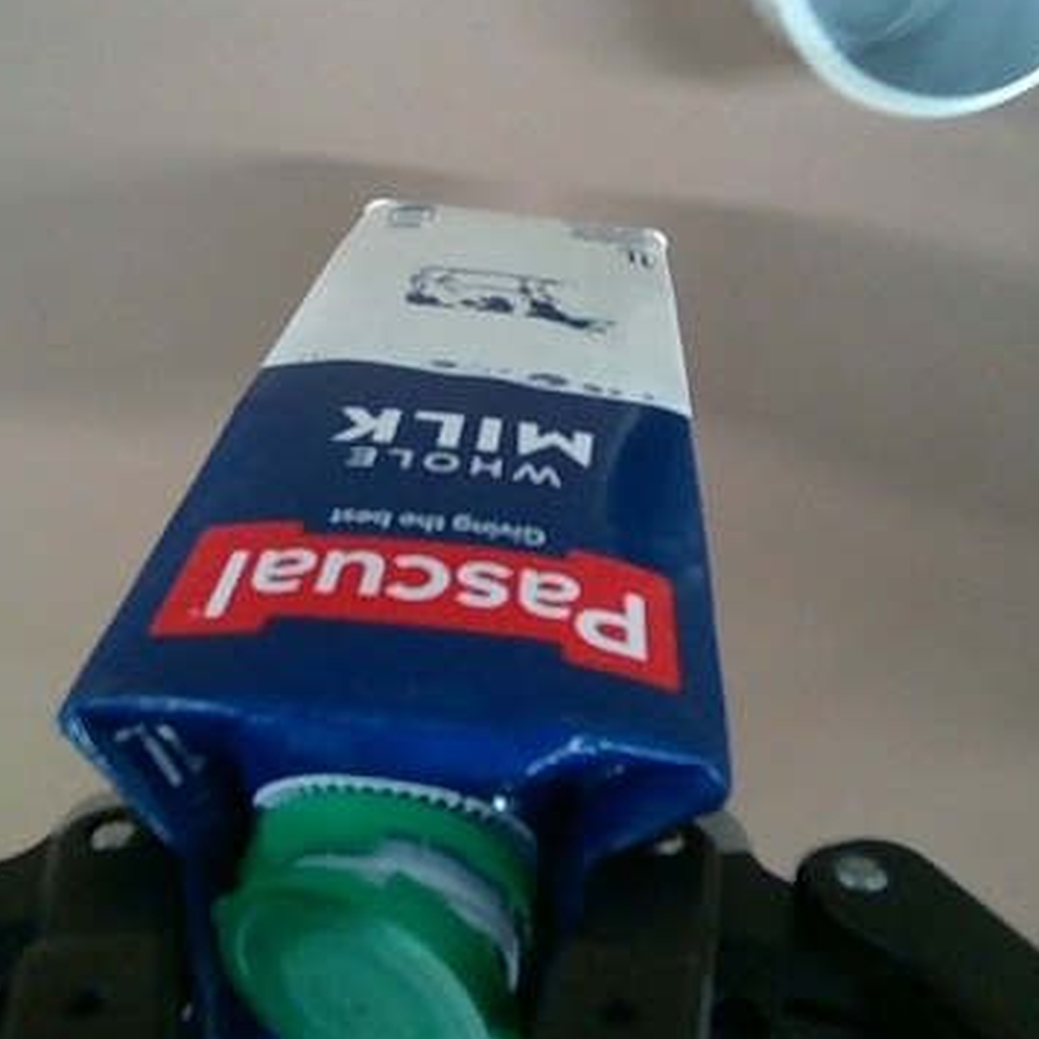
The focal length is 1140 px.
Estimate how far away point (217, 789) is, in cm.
11.5
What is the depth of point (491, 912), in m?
0.109
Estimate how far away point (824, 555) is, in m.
0.439
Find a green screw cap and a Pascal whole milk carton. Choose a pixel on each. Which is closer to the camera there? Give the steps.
Green screw cap: pixel (369, 929), depth ≈ 10.5 cm
Pascal whole milk carton: pixel (433, 553), depth ≈ 13.2 cm
Comparison: 10.5 < 13.2
Closer to the camera: green screw cap
